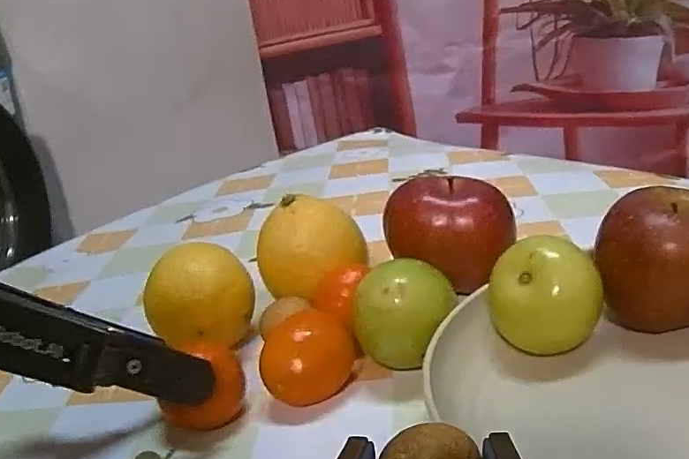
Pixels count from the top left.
Input: Would a gripper entering from the right border of the photo reach the green apple at 544,286 sooner than one entering from the left border?
Output: Yes
Input: Counting pixel columns from the left edge, does the green apple at 544,286 come before the middle column?
Output: No
